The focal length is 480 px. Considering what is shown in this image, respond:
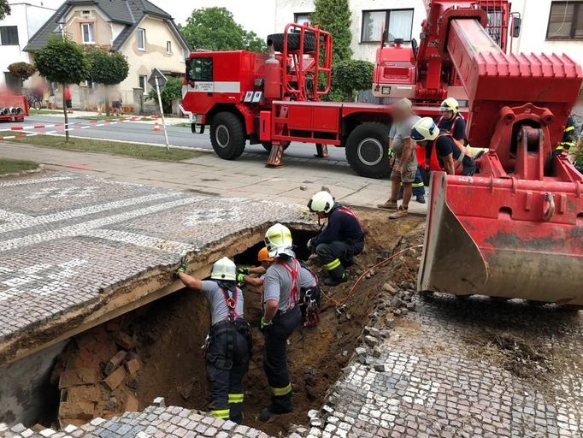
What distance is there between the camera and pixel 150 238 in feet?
18.1

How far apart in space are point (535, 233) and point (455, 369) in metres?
1.22

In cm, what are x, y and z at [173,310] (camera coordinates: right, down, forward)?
(-139, 108, 564)

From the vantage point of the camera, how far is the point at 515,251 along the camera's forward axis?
3.71 m

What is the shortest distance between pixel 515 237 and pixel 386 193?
5351 mm

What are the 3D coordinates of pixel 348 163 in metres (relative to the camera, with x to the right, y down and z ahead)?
(1.41, -1.37, 11.93)

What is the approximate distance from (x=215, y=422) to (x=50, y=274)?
7.85 ft

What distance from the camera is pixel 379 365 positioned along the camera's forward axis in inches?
136

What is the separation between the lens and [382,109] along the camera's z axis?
10164 millimetres

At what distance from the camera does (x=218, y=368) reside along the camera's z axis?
13.9 ft

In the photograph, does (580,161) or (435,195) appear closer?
(435,195)

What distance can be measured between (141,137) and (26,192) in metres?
10.4

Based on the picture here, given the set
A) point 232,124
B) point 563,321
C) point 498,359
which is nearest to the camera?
point 498,359

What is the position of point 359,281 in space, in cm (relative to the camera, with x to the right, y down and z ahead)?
(85, 78, 600)

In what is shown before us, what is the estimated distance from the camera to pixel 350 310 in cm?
552

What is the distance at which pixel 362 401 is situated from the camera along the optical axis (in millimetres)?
3125

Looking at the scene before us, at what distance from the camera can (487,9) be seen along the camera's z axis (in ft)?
24.5

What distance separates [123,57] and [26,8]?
11.3m

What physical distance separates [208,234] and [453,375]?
3294 mm

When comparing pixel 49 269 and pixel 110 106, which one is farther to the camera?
pixel 110 106

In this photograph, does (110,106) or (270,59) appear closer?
(270,59)

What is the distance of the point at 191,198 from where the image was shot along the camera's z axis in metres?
7.86

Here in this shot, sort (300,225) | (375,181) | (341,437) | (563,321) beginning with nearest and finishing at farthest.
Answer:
(341,437) < (563,321) < (300,225) < (375,181)
